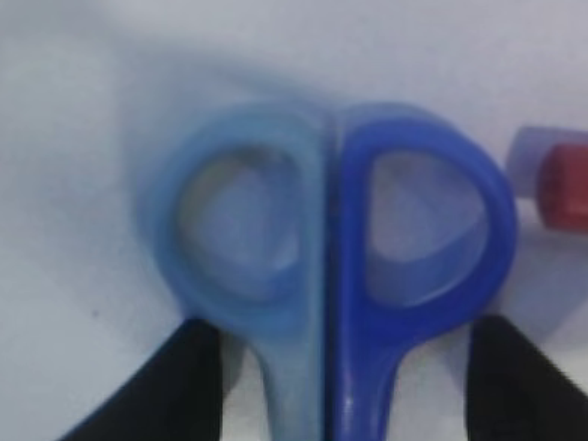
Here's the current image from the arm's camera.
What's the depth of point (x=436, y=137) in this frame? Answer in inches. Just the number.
4.0

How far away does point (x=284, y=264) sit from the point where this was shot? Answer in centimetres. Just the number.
11.3

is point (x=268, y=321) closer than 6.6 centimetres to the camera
no

